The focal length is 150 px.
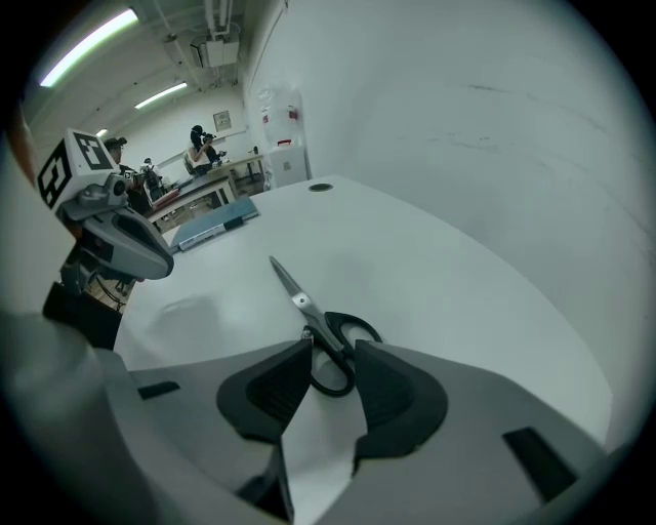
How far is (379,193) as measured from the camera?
35.6cm

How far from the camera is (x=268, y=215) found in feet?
1.015

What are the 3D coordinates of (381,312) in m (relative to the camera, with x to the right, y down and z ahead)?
(0.050, 0.047, 0.141)

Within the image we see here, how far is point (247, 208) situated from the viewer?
32.4 cm

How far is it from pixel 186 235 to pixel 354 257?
0.359 m

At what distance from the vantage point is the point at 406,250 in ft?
0.654

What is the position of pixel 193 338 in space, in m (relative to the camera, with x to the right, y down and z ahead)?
(-0.148, 0.083, 0.126)

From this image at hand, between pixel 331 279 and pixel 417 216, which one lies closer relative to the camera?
pixel 331 279

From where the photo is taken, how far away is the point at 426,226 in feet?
0.788

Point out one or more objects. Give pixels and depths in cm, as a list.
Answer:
- scissors (318, 318): 13.5 cm

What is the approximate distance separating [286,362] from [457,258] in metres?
0.237

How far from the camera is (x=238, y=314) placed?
0.148 m

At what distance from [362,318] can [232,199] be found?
1.290 metres

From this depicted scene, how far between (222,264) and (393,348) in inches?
9.53

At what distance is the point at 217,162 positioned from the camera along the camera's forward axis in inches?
79.93

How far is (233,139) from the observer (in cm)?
337.5

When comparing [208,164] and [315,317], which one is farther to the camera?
[208,164]

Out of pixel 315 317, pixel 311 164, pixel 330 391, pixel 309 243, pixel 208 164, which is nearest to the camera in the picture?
pixel 330 391
